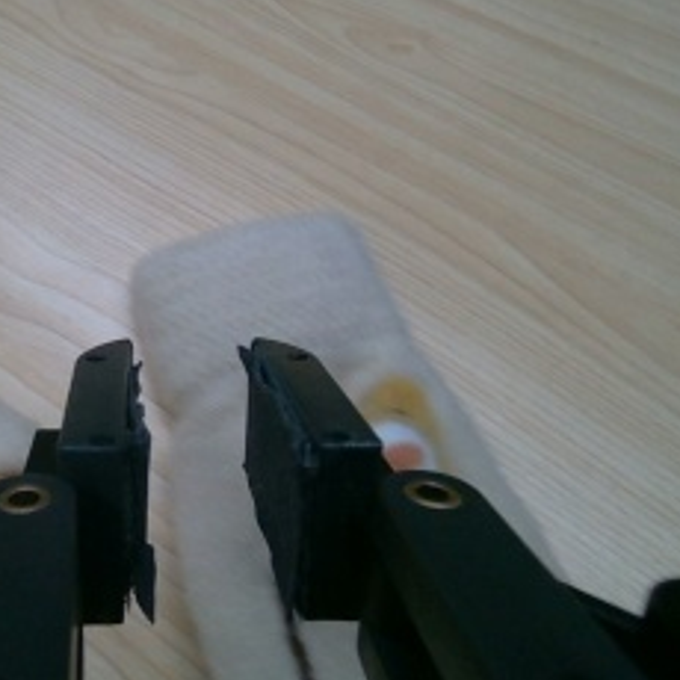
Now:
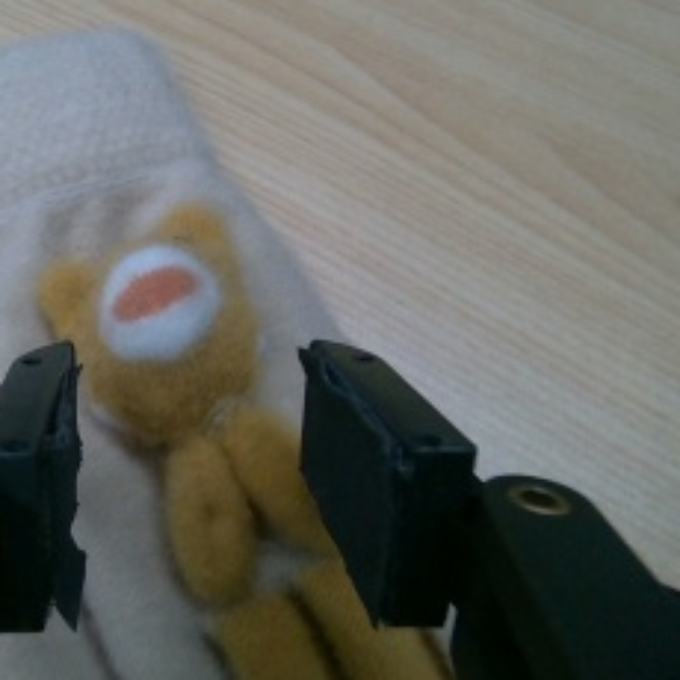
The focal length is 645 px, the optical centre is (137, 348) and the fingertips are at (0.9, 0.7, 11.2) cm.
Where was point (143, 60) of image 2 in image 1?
[351, 245]
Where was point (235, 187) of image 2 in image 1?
[426, 360]
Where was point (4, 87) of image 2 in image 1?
[248, 264]
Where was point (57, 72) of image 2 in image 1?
[289, 255]
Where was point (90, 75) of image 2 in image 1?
[314, 259]
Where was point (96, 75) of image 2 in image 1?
[319, 259]
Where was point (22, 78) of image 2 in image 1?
[261, 257]
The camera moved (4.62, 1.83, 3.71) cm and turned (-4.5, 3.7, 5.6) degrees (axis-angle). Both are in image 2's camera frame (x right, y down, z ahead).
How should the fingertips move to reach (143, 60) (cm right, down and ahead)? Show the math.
Same point in image 1: (351, 245)
Lens distortion: small
Corrected for the turn = (351, 245) rotated by (4.5, -3.7, -5.6) degrees = (295, 176)
Disparity in x = 295 − 143 = 152 px
Pixels from centre = 295 − 137 = 158 px
Depth = (focal length × move right − pixels from centre × move ahead) / disparity = (645 × 4.62 − 158 × 3.71) / 152 = (2979.9 − 586.18) / 152 = 2393.72 / 152 = 15.7 cm
Right of the camera = (x − centre x) × depth / focal length = (143 − 137) × 15.7 / 645 = 0.1 cm
Down from the camera = (y − centre y) × depth / focal length = (60 − 348) × 15.7 / 645 = -7.0 cm
From the fingertips = (right, down, depth) − fingertips = (0.1, -7.0, 15.7) − (0.9, 0.7, 11.2) = (-0.8, -7.7, 4.5) cm
Between the fingers? no
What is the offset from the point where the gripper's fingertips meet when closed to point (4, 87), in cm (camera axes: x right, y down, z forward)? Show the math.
Same point in image 1: (248, 264)
Lens distortion: small
Corrected for the turn = (248, 264) rotated by (4.5, -3.7, -5.6) degrees = (196, 204)
Disparity in x = 196 − 4 = 192 px
Pixels from centre = 196 − 137 = 59 px
Depth = (focal length × move right − pixels from centre × move ahead) / disparity = (645 × 4.62 − 59 × 3.71) / 192 = (2979.9 − 218.89) / 192 = 2761.01 / 192 = 14.4 cm
Right of the camera = (x − centre x) × depth / focal length = (4 − 137) × 14.4 / 645 = -3.0 cm
Down from the camera = (y − centre y) × depth / focal length = (87 − 348) × 14.4 / 645 = -5.8 cm
From the fingertips = (right, down, depth) − fingertips = (-3.0, -5.8, 14.4) − (0.9, 0.7, 11.2) = (-3.9, -6.5, 3.2) cm
Between the fingers? no
